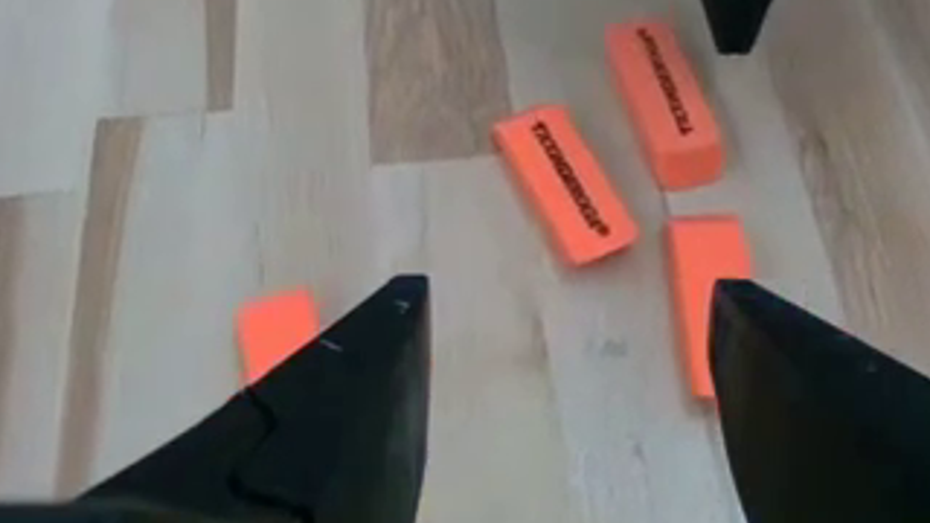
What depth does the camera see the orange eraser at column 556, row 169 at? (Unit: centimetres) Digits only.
28.3

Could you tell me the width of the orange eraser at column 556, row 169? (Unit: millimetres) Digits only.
23

